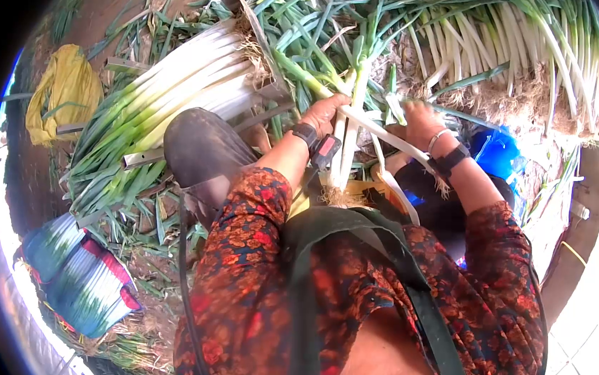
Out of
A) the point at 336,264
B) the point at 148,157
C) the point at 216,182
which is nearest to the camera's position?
the point at 336,264

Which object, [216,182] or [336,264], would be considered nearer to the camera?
[336,264]

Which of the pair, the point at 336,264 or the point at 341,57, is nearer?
the point at 336,264

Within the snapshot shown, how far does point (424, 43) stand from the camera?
0.56m

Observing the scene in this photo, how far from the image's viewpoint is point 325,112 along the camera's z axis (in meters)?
0.41

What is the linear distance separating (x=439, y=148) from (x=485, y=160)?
49.6cm

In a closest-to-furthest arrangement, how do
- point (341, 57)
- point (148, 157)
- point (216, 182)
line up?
point (216, 182) → point (148, 157) → point (341, 57)

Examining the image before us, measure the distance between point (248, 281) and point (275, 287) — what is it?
1.15 inches

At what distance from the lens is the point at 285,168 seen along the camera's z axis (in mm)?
350

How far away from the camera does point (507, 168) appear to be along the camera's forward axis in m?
0.54

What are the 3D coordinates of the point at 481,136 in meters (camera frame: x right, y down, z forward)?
(0.660, -0.197, 0.582)

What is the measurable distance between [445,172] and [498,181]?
6.21 inches

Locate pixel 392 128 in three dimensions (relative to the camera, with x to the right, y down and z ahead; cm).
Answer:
(18.1, -11.8, 39.6)

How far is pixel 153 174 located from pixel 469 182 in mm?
751

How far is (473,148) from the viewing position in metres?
0.60

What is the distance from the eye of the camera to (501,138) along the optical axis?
501mm

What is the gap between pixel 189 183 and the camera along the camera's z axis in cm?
33.2

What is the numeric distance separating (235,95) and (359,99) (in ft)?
0.89

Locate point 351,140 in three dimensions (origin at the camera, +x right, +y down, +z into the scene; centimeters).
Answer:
(10.8, -9.8, 44.4)

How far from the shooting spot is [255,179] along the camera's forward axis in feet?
1.04

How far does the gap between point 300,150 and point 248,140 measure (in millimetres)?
327

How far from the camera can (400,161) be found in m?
0.62
